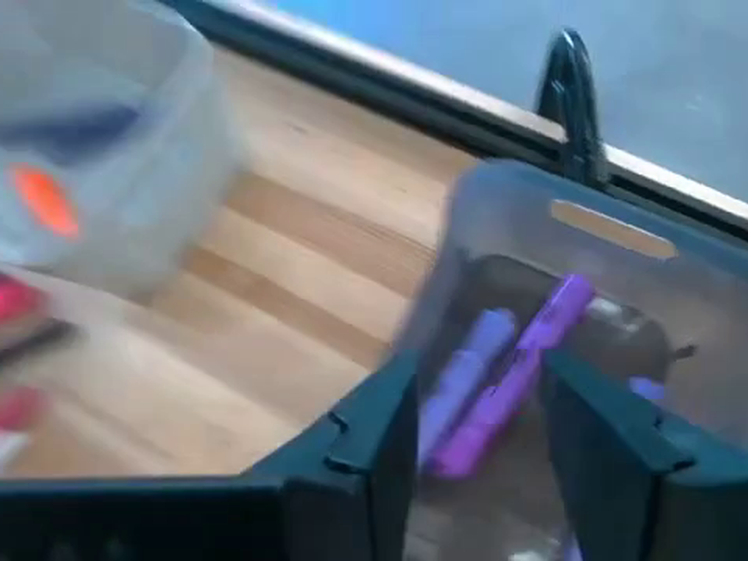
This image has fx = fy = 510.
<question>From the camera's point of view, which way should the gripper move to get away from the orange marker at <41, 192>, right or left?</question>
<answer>right</answer>
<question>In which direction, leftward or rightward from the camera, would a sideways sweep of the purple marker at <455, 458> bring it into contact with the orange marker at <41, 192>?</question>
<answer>leftward</answer>
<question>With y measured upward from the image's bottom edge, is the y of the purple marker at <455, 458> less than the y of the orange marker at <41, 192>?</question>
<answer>yes</answer>
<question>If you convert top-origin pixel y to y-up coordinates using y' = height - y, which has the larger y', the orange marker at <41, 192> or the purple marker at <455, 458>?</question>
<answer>the orange marker</answer>
